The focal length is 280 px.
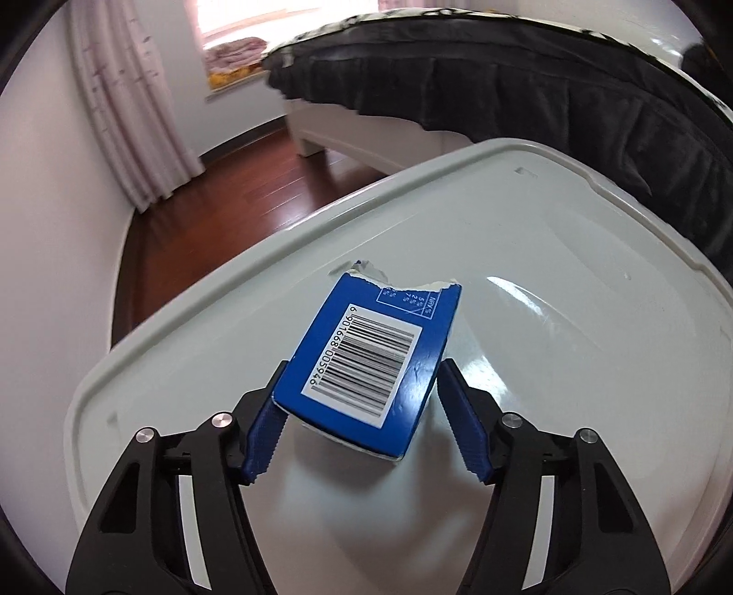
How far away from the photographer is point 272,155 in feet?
4.256

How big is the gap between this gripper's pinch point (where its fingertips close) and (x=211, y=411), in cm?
9.7

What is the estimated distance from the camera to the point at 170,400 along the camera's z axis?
143 millimetres

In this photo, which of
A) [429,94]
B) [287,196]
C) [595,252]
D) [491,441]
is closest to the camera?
[491,441]

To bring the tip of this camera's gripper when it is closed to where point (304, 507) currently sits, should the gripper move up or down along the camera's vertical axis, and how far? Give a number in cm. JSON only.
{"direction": "down", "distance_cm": 6.4}

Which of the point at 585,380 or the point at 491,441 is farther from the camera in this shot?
the point at 585,380

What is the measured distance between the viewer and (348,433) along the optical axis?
0.076 meters

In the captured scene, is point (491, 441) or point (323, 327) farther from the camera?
point (323, 327)

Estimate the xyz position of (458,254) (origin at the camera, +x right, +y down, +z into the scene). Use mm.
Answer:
(62, -30, 186)

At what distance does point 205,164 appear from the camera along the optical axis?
139.8 centimetres

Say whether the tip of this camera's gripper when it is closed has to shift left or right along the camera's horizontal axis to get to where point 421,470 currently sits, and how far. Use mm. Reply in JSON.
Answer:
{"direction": "right", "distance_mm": 24}

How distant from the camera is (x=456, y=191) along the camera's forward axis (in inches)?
9.11

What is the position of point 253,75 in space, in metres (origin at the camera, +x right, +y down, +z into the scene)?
(-0.710, -1.373, 1.223)

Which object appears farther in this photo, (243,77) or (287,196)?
(243,77)

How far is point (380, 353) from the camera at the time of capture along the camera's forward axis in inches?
3.58

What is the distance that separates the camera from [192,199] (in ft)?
3.818

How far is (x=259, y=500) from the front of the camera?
10.6 centimetres

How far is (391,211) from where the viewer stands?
22.2 cm

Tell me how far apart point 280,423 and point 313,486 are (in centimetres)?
4.8

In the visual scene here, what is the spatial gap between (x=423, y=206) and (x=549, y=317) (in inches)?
5.24

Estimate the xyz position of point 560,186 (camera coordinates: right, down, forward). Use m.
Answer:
(0.201, -0.118, 0.228)

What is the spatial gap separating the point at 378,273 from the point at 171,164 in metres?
1.659

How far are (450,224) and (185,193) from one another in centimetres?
159.0

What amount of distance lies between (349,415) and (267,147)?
1.707 m

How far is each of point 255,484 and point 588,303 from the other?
22.5cm

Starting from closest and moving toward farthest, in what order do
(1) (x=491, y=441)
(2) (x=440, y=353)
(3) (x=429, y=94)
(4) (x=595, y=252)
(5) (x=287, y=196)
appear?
(1) (x=491, y=441) → (2) (x=440, y=353) → (4) (x=595, y=252) → (3) (x=429, y=94) → (5) (x=287, y=196)

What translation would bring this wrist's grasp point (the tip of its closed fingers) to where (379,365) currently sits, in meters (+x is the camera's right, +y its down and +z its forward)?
(0.004, -0.013, -0.042)
